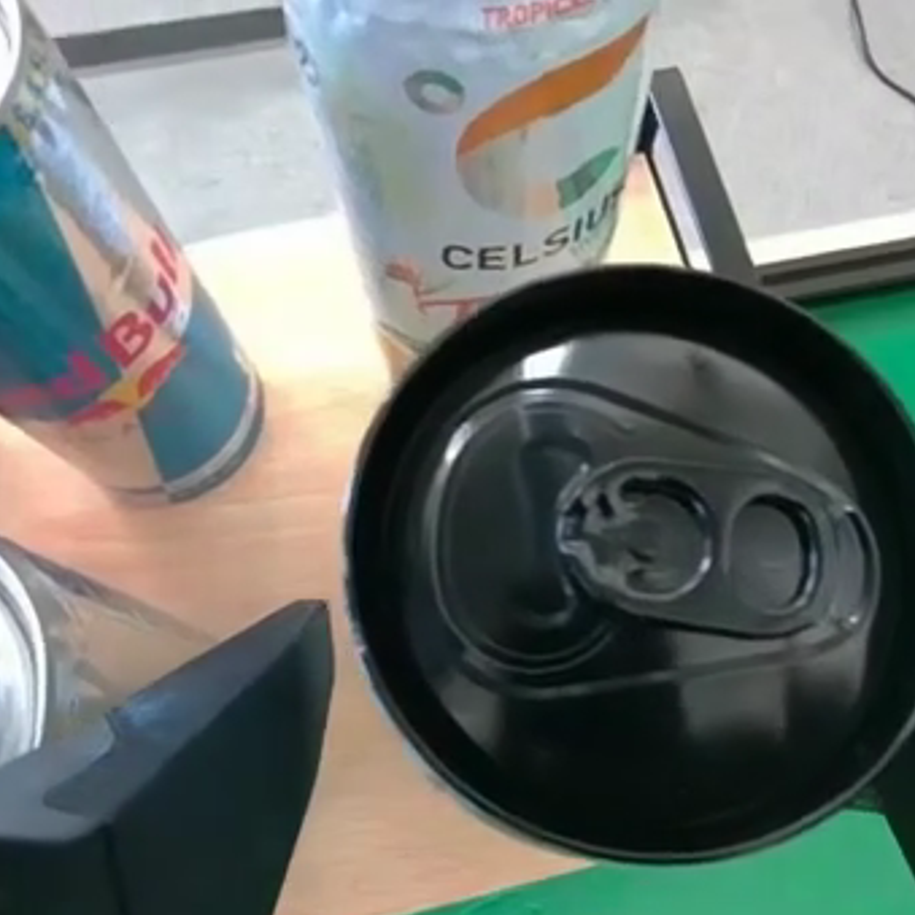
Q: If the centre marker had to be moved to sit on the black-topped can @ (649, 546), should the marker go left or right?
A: right
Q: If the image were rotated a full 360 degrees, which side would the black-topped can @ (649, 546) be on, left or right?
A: right
